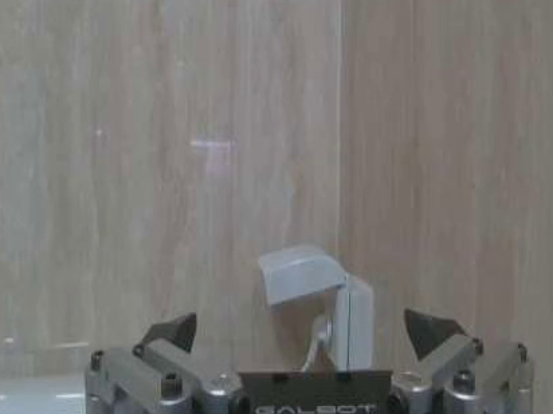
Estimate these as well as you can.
The white wall box at (306,276) — depth (centimetres)? Reply in plain English.
By my estimate, the white wall box at (306,276) is 55.0 centimetres from the camera.
Of the two, pixel (388,101) and pixel (259,178), which one is farther back? Reply in plain English.
When pixel (388,101) and pixel (259,178) are compared by camera distance, the farther is pixel (259,178).
Camera-to-pixel (536,114) range (centimetres)? Reply in plain English.
Pixel (536,114) sits 26.8 centimetres from the camera.
Straight-line distance, the white wall box at (306,276) to pixel (388,101) (centimetres)? Reply in plain English.
As the crow flies, the white wall box at (306,276) to pixel (388,101) is 19.0 centimetres.
